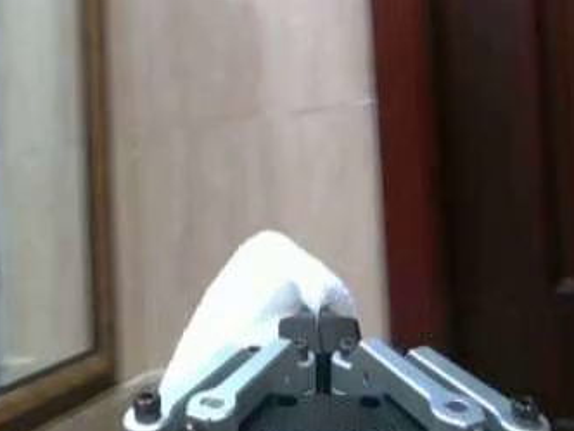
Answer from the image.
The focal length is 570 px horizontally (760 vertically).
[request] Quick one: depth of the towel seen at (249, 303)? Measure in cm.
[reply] 22.1 cm
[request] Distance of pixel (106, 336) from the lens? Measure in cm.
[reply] 78.5 cm
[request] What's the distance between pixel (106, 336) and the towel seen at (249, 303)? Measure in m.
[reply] 0.618 m
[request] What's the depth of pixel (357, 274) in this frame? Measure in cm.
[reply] 76.1 cm
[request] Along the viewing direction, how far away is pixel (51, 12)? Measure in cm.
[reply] 101.2 cm
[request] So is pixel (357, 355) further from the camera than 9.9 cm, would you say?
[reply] yes
